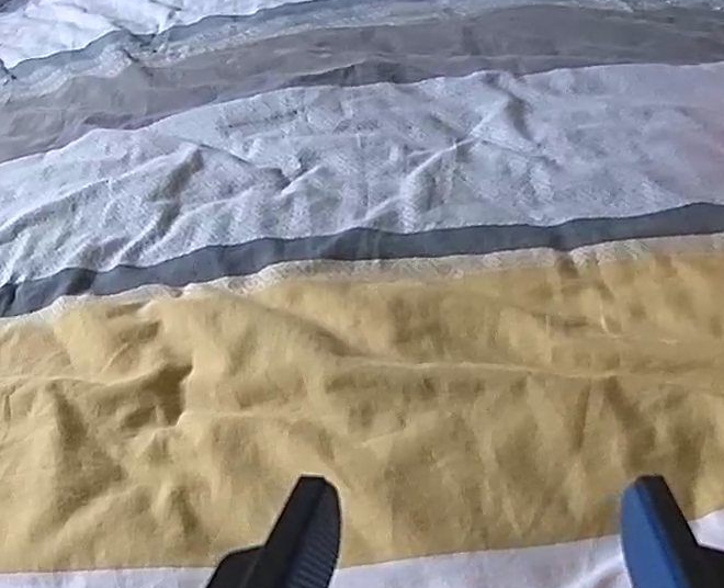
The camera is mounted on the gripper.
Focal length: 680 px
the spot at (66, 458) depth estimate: 0.29 metres
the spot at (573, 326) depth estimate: 0.31 metres
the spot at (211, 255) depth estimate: 0.39 metres
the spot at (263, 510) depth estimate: 0.26 metres
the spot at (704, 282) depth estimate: 0.31 metres
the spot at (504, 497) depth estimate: 0.25 metres
